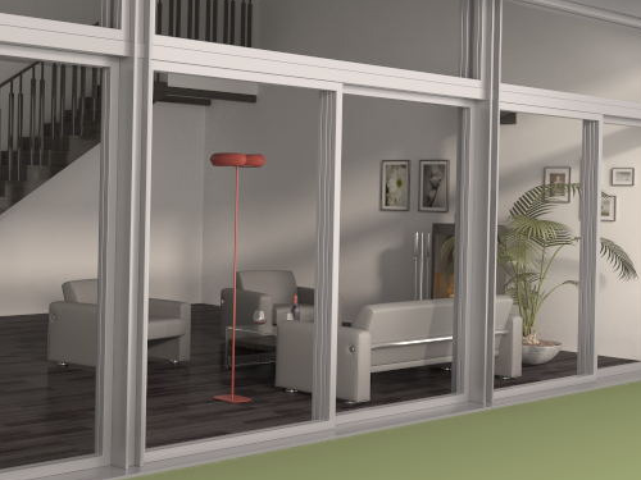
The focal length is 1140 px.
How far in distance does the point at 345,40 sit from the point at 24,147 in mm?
4023

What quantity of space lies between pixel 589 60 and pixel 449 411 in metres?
4.84

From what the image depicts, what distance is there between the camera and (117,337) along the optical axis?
6044 mm

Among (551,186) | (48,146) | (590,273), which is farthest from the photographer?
(48,146)

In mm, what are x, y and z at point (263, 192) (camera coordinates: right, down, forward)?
(-735, -610, 14571)

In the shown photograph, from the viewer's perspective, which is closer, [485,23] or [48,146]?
[485,23]

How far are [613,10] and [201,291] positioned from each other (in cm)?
753

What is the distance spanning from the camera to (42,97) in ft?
40.1

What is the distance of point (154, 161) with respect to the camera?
14697 mm

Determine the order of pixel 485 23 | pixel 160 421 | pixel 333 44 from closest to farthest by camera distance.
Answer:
pixel 160 421, pixel 485 23, pixel 333 44

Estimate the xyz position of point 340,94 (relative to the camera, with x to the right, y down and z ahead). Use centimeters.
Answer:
(12, -93, 721)

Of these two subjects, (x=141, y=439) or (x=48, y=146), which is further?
(x=48, y=146)

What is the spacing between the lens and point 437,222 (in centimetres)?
1273

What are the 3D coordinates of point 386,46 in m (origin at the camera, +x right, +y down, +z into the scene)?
(0.75, -2.24, 13.17)

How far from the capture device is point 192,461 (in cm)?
626

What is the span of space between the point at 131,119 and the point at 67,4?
31.0 feet

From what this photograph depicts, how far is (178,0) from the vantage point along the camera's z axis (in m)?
13.6

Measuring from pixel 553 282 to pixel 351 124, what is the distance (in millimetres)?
3188

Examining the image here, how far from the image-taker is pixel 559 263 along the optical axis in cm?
1173

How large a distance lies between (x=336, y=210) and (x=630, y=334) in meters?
5.03

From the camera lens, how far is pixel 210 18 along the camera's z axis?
15206 millimetres

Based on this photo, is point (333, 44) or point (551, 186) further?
point (333, 44)

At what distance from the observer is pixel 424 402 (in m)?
8.11
